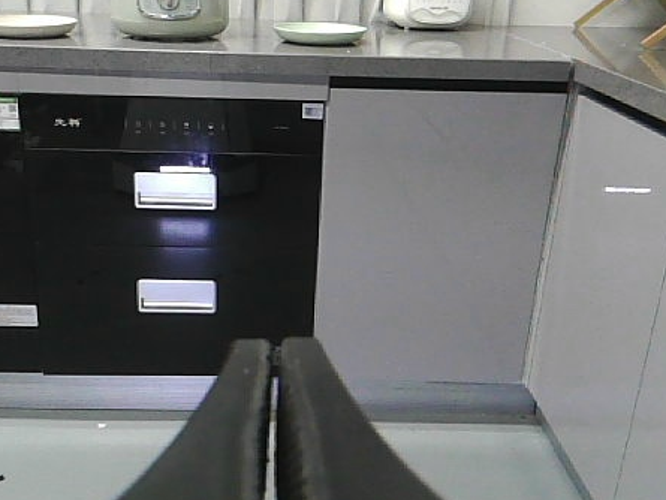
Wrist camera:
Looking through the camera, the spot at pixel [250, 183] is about one hundred forty-seven centimetres away.
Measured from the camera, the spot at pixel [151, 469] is eight centimetres away.
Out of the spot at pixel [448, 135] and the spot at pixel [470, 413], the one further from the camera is the spot at pixel [470, 413].
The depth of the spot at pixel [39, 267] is one hundred fifty centimetres.
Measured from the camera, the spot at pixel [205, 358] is one hundred sixty-two centimetres away.
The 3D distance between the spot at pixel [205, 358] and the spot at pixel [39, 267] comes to forty centimetres.
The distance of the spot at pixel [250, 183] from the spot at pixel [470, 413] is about seventy-four centimetres.
